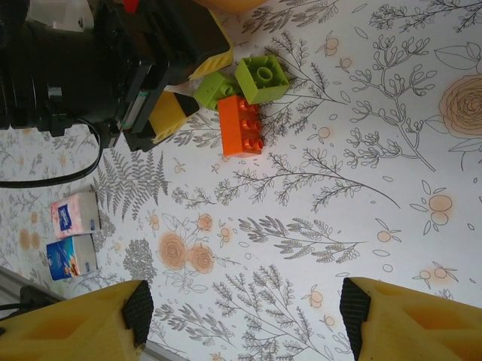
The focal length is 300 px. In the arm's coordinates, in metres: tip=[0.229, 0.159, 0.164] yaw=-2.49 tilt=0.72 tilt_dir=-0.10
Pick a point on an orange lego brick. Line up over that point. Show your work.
Orange lego brick: pixel (239, 123)
Spot straight below the gripper: (353, 230)
Offset right in the image ~ -0.079 m
Offset up in the image ~ 0.085 m
Image right, in the arm's axes = (cos(yaw), sin(yaw)) = (cos(-2.49), sin(-2.49)) = (-0.795, -0.606)
Image up, in the arm's axes = (-sin(yaw), cos(yaw)) = (0.606, -0.795)
Move = offset right * image right + offset up * image up = -0.079 * (-0.795, -0.606) + 0.085 * (0.606, -0.795) = (0.114, -0.020) m
Target = tip + move = (0.229, 0.159) + (0.114, -0.020) = (0.343, 0.139) m
Length of the move = sqrt(0.114**2 + (-0.020)**2) = 0.116 m
Lined up before the move (within 0.02 m)? 0.116 >= 0.02, so no
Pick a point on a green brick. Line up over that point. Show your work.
Green brick: pixel (261, 78)
Spot straight below the gripper: (353, 230)
Offset right in the image ~ -0.059 m
Offset up in the image ~ 0.119 m
Image right, in the arm's axes = (cos(yaw), sin(yaw)) = (cos(-2.49), sin(-2.49)) = (-0.795, -0.606)
Image up, in the arm's axes = (-sin(yaw), cos(yaw)) = (0.606, -0.795)
Move = offset right * image right + offset up * image up = -0.059 * (-0.795, -0.606) + 0.119 * (0.606, -0.795) = (0.119, -0.059) m
Target = tip + move = (0.229, 0.159) + (0.119, -0.059) = (0.348, 0.100) m
Length of the move = sqrt(0.119**2 + (-0.059)**2) = 0.133 m
Lined up before the move (within 0.02 m)? 0.133 >= 0.02, so no
